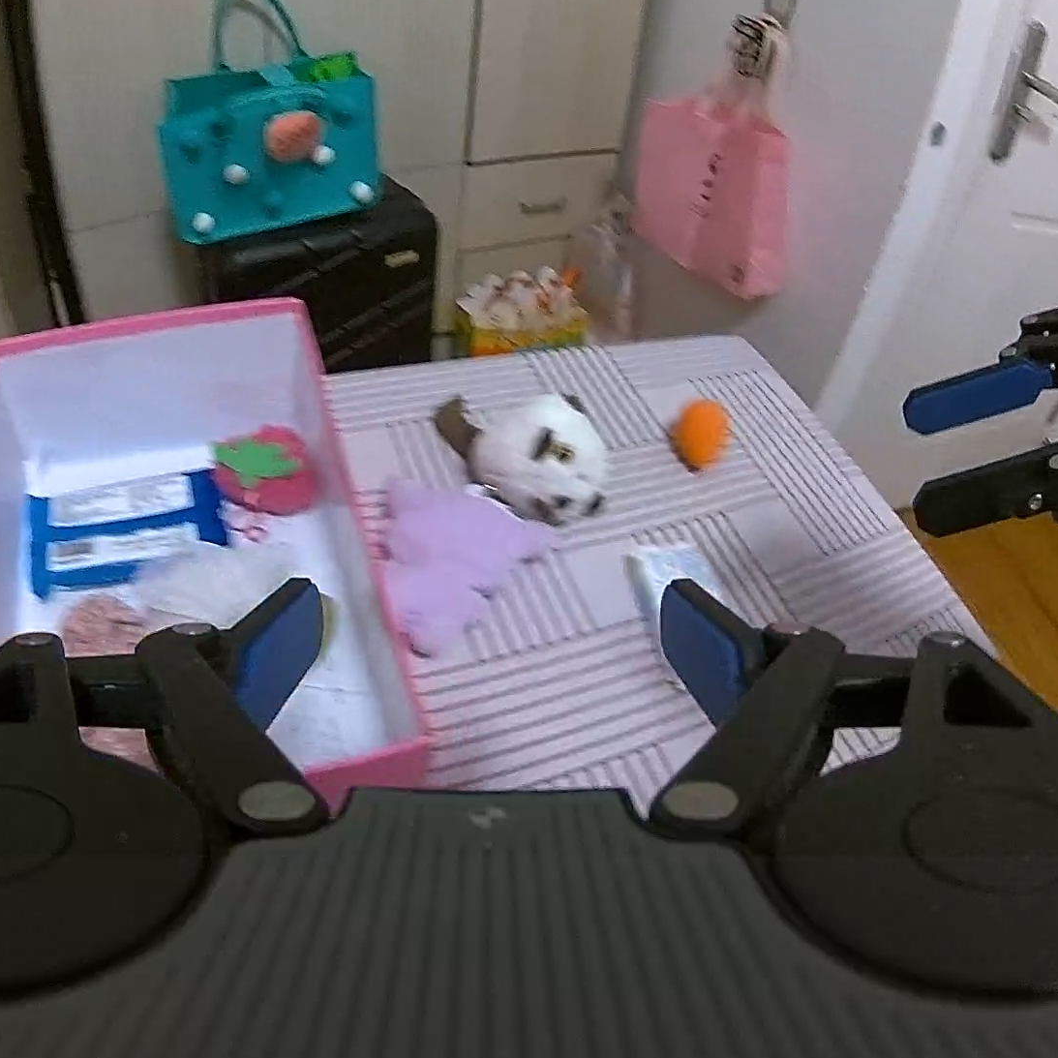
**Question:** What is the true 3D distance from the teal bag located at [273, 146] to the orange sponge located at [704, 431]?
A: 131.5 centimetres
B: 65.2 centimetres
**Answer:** B

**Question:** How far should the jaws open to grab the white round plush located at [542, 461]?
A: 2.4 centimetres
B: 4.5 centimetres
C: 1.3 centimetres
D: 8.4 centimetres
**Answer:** D

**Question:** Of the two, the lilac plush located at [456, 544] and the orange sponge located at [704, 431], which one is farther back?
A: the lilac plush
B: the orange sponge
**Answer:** B

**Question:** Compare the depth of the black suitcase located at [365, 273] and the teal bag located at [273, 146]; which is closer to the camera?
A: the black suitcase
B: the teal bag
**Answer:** B

